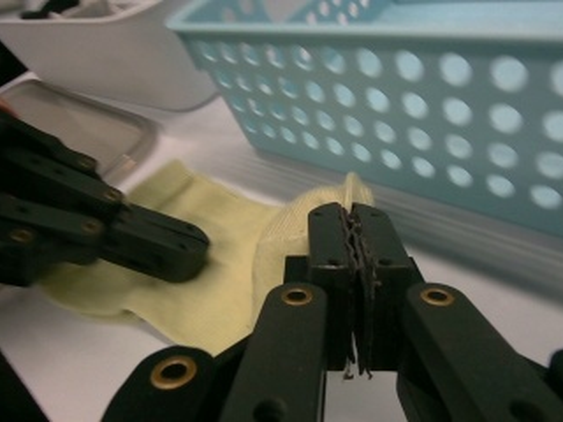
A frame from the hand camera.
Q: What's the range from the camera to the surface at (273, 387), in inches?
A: 2.0 inches
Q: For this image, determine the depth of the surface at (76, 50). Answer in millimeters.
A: 313 millimeters
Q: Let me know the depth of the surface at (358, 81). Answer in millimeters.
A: 138 millimeters
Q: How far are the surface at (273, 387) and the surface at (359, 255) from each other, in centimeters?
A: 3.9 centimeters
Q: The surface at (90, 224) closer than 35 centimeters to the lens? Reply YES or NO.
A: YES
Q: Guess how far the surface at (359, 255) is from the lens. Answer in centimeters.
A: 8.2 centimeters
